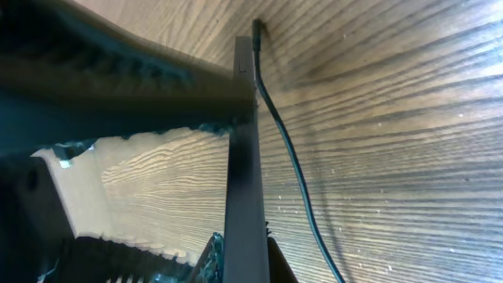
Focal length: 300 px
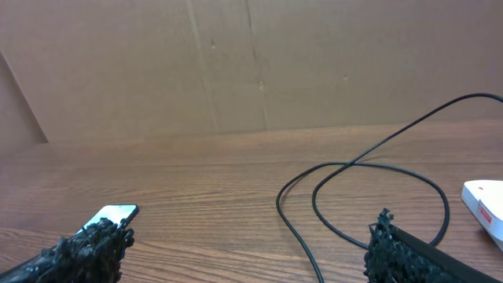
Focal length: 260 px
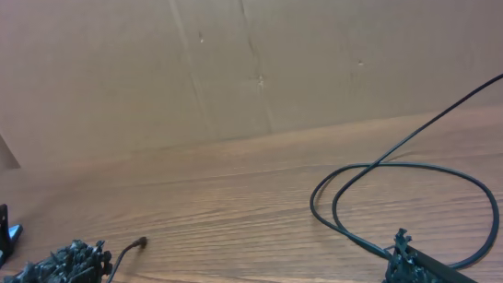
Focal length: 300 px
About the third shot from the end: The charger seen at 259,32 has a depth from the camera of 23.1 cm.
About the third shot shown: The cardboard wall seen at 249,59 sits 60.3 cm from the camera.
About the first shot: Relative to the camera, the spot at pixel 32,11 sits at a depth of 7.4 cm.
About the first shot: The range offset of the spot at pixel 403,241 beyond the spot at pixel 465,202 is 3.0 cm.
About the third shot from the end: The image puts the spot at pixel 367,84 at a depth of 17.6 cm.
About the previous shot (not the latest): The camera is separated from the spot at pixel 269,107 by 63.4 cm.
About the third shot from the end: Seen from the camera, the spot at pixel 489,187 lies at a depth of 14.0 cm.
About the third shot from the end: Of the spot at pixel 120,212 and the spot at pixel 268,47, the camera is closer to the spot at pixel 268,47.
